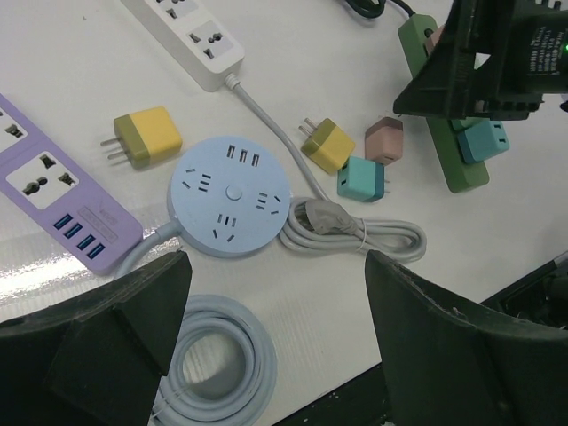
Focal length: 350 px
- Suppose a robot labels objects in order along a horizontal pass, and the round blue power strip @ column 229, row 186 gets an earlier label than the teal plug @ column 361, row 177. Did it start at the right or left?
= left
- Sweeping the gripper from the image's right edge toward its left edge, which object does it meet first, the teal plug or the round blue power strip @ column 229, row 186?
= the teal plug
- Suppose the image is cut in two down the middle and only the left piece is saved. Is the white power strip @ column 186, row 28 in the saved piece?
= yes
